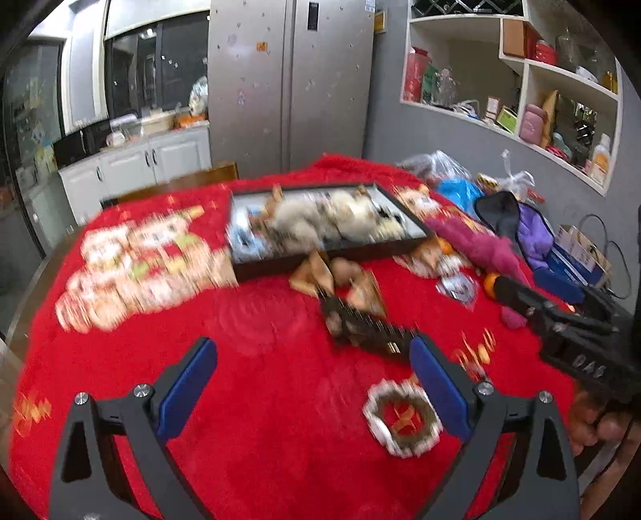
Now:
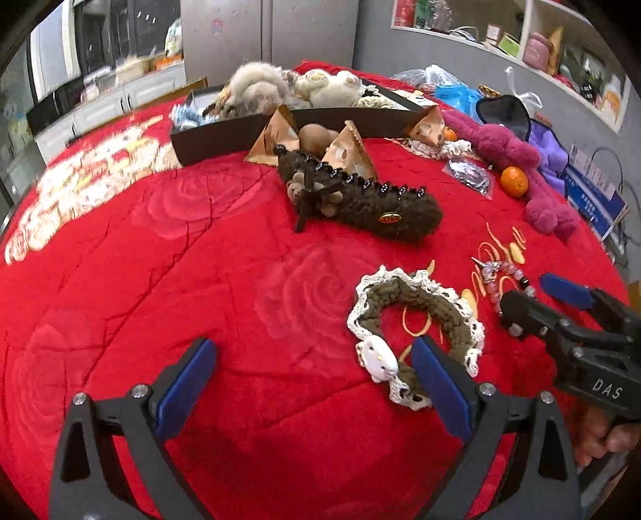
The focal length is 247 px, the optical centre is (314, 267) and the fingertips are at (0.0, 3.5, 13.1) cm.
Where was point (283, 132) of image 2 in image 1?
[320, 269]
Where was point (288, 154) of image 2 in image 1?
[328, 299]
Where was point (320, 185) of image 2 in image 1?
[350, 325]
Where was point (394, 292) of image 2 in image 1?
[391, 397]
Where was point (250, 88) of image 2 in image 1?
[295, 227]
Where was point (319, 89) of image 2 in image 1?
[345, 222]
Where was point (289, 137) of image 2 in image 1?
[325, 273]
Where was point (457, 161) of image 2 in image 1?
[449, 277]
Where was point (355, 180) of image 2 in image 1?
[374, 325]
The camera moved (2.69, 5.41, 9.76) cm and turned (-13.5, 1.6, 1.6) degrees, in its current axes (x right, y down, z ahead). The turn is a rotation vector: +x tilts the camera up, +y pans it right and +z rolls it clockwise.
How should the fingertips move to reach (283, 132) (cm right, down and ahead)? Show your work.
Same point in image 1: (320, 269)
Lens distortion: too large to triangulate
Depth ≈ 19.1 cm
Right of the camera ≈ -2.7 cm
Down from the camera ≈ -11.8 cm
From the fingertips = (right, down, depth) - fingertips = (-2.7, -11.8, 19.1) - (0.0, 3.5, 13.1) = (-2.7, -15.3, 6.0) cm
Would closing now pinch that exact spot? no
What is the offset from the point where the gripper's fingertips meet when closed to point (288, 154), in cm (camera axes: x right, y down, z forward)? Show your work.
Same point in image 1: (328, 299)
Lens distortion: too large to triangulate
Depth ≈ 16.4 cm
Right of the camera ≈ -1.9 cm
Down from the camera ≈ -8.2 cm
From the fingertips = (right, down, depth) - fingertips = (-1.9, -8.2, 16.4) - (0.0, 3.5, 13.1) = (-1.9, -11.7, 3.3) cm
Would closing now pinch that exact spot? no
